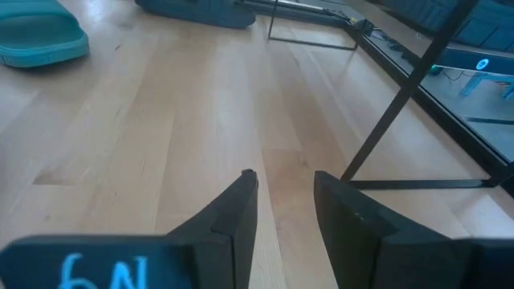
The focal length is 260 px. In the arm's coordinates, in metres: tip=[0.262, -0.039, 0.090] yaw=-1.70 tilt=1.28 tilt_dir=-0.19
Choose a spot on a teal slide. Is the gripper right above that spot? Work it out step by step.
Teal slide: at (43, 38)
Going straight down, the gripper lands: below the image
Error right in the image ≈ -0.259 m
Error up in the image ≈ 0.242 m
Image right, in the arm's axes = (cos(yaw), sin(yaw)) = (cos(-1.70), sin(-1.70)) = (-0.129, -0.992)
Image up, in the arm's axes = (-sin(yaw), cos(yaw)) = (0.992, -0.129)
Move = error right × image right + error up × image up = -0.259 × (-0.129, -0.992) + 0.242 × (0.992, -0.129) = (0.273, 0.226) m
New position = tip + move = (0.262, -0.039) + (0.273, 0.226) = (0.535, 0.187) m
Distance to move = √(0.273² + 0.226²) = 0.354 m
Lined up (within 0.02 m)? 0.354 ≥ 0.02, so no
